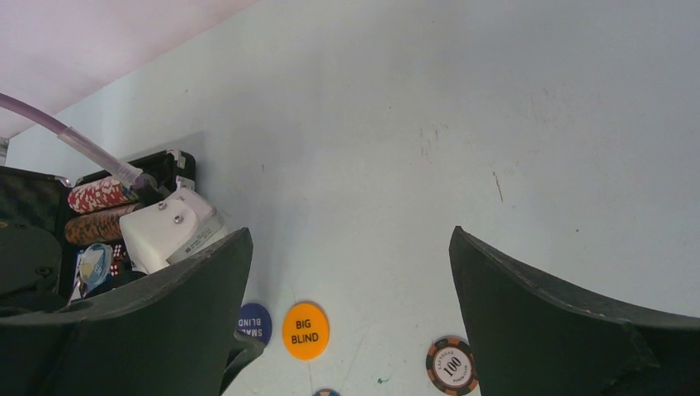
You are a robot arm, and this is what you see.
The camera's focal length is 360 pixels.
Distance the end effector must still advance to draw even with the blue button at column 253, row 325?
[1] 4 centimetres
[2] 3 centimetres
[3] 6 centimetres
1
how much do we shift the wrist sideways to center the fingers on the orange button at column 305, row 326
[1] 4 centimetres left
[2] 4 centimetres right
1
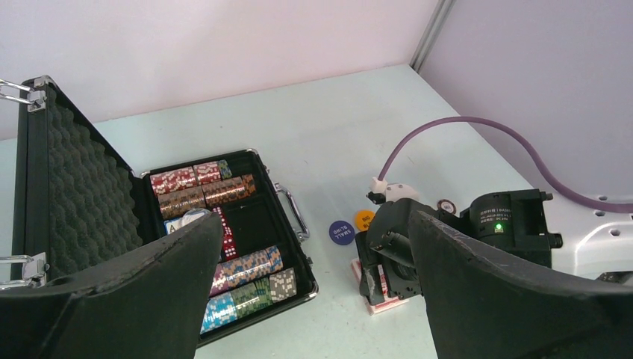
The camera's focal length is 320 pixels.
Distance the end effector must still advance to draw even with the silver handle at column 301, row 233?
[1] 41 centimetres
[2] 29 centimetres
[3] 20 centimetres
[4] 14 centimetres
3
how much do we shift the wrist sideways to center the fingers on the case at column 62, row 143
[1] 29 centimetres left
[2] 29 centimetres right
1
